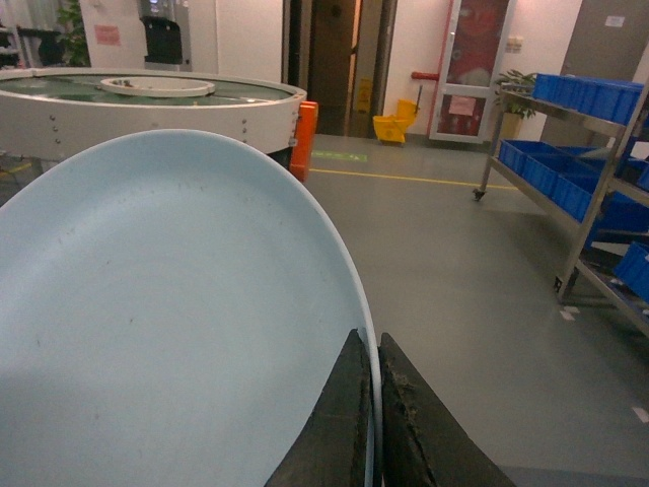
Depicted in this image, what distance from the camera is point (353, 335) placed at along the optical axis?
3.63 inches

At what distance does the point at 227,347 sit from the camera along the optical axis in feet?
0.404

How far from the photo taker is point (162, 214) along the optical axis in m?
0.148

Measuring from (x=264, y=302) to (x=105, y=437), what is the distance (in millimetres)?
62

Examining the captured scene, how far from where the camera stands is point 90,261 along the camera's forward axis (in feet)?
0.496

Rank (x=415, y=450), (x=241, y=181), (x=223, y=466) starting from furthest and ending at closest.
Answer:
(x=241, y=181) → (x=223, y=466) → (x=415, y=450)

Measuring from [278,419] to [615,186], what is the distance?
6.736 ft

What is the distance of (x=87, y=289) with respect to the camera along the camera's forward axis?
148mm

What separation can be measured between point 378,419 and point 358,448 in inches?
0.74

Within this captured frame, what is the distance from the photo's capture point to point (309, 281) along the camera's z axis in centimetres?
11.0

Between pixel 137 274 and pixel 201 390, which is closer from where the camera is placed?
pixel 201 390

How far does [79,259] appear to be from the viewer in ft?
0.500

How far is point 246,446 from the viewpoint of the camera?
10.9 centimetres

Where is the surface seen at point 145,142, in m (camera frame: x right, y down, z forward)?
(-0.064, -0.038, 0.142)

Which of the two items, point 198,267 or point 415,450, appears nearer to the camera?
point 415,450

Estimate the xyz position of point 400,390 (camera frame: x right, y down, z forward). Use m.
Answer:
(0.013, 0.026, 0.076)

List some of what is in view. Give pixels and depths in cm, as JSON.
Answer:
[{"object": "blue tray", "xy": [574, 191], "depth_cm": 211.0}]

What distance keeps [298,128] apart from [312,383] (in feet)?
6.916
